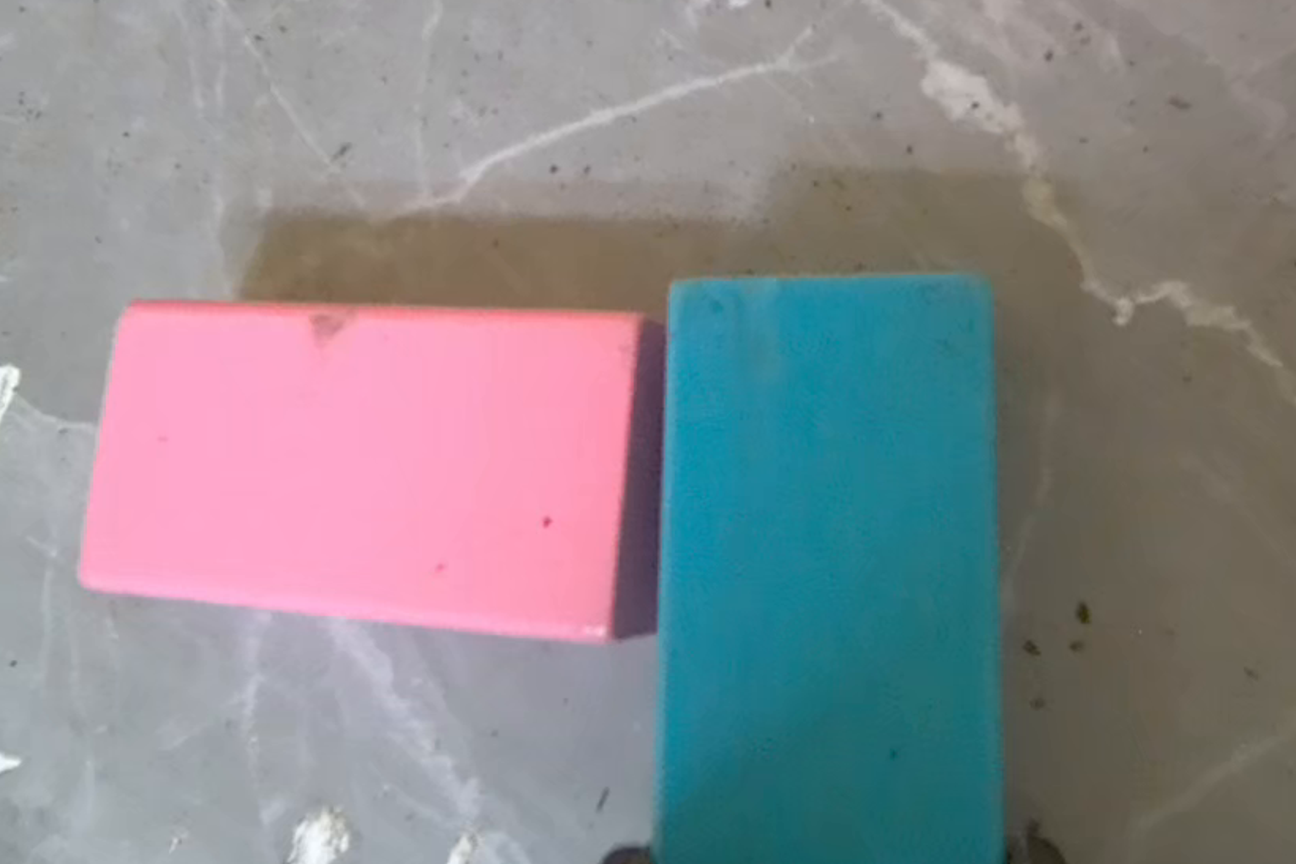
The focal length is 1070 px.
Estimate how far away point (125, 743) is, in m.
0.119
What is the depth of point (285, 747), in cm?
11.5
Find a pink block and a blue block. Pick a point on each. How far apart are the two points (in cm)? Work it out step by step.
Pink block: at (350, 462), depth ≈ 10.1 cm
Blue block: at (833, 811), depth ≈ 8.3 cm
Gap across the image ≈ 5.1 cm
Depth gap = 10.1 - 8.3 = 1.8 cm
Total distance = √(gap across the image² + depth gap²) = √(5.1² + 1.8²) = 5.4 cm
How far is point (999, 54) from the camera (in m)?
0.110
